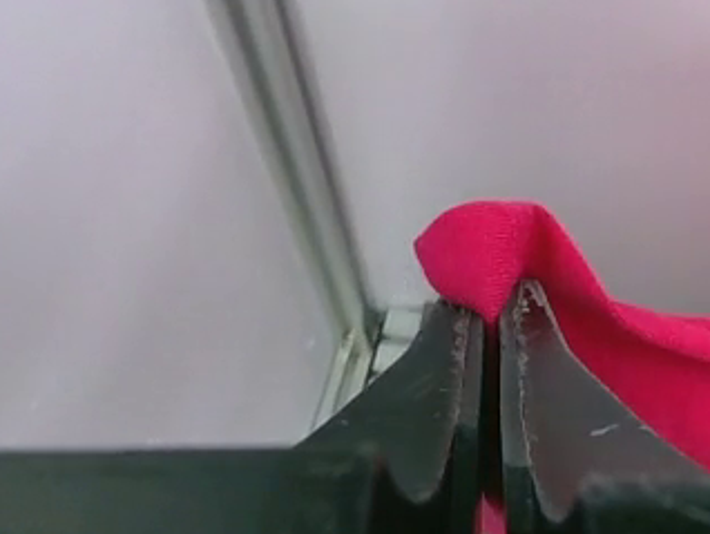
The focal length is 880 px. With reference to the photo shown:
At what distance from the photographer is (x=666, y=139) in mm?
426

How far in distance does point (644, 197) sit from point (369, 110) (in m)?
0.161

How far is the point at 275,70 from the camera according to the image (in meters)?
0.422

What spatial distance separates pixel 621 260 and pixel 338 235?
7.12 inches

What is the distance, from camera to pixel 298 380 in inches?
23.60

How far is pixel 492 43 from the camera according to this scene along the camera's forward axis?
40.0cm

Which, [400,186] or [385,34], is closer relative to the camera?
[385,34]

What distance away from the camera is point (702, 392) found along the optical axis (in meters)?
0.146

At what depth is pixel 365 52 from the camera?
43.0 cm

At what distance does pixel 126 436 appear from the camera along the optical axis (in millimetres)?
401

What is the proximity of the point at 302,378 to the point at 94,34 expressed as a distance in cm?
33.4

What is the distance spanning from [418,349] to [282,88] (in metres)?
0.340

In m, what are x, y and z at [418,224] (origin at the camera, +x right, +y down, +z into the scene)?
(0.042, -0.028, 0.561)

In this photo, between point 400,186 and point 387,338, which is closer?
point 400,186

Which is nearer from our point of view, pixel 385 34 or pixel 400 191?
pixel 385 34

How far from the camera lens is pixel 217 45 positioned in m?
0.408

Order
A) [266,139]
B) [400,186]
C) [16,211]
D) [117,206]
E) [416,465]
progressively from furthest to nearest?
[400,186] > [266,139] > [117,206] > [16,211] > [416,465]

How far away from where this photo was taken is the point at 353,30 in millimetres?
418

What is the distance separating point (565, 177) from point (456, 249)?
36.6 cm

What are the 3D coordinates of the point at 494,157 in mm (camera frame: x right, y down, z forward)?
(78, -61, 477)

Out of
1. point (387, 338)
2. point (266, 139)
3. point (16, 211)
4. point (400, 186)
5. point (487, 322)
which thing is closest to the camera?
point (487, 322)

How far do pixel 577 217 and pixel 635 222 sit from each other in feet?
0.113

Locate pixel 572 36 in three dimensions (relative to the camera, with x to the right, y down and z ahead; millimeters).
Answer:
(99, -105, 383)
